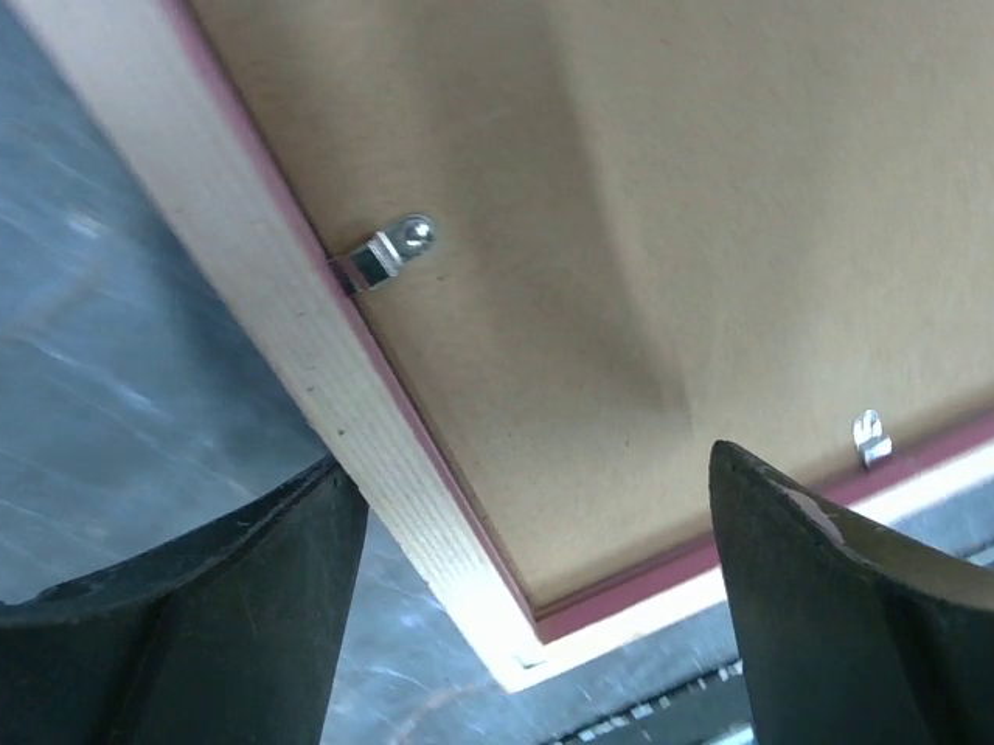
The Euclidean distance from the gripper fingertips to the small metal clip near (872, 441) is 0.11 metres.
